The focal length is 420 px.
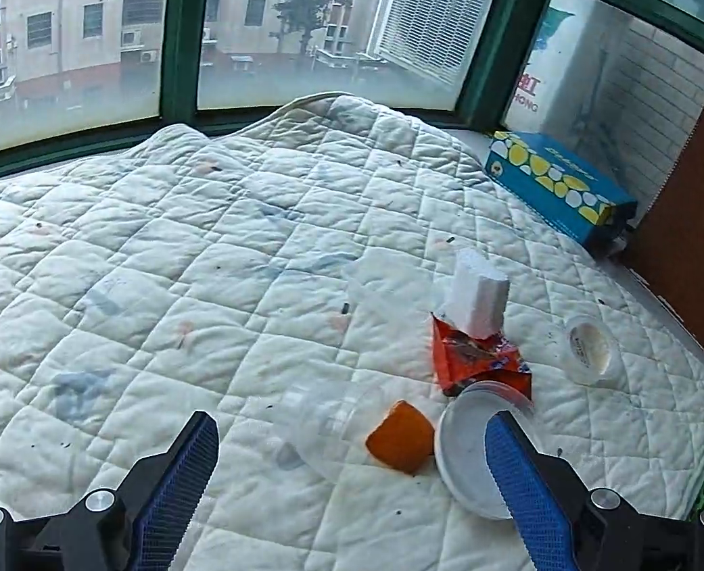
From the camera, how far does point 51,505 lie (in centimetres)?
17.9

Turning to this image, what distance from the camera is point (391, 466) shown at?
258mm

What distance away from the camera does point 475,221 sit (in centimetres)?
52.6

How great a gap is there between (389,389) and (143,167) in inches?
15.62

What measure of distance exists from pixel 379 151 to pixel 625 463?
52.5 centimetres

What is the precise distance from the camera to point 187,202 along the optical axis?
1.393 ft

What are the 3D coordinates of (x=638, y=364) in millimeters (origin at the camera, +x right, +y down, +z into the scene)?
(327, 85, 387)

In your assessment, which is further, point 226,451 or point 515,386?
point 515,386

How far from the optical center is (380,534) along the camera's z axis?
22.2 centimetres

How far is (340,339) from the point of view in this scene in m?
0.333

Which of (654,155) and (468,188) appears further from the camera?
(654,155)

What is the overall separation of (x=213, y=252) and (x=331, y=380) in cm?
17.2

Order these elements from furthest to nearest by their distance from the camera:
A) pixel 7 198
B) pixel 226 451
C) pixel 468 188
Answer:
pixel 468 188, pixel 7 198, pixel 226 451

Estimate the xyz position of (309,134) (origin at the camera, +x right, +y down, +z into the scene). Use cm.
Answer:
(-6.3, -22.5, 59.0)

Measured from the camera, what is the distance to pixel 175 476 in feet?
0.266

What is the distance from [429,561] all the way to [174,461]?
20.3 cm

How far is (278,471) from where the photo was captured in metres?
0.241

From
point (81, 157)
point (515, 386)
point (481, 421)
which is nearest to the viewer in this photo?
point (481, 421)

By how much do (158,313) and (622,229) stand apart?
675 mm

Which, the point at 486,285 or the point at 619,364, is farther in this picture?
the point at 619,364

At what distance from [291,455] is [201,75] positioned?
21.75 inches

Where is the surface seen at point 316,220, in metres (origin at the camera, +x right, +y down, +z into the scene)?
(-0.038, -0.071, 0.452)

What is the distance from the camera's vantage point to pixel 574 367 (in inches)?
13.26
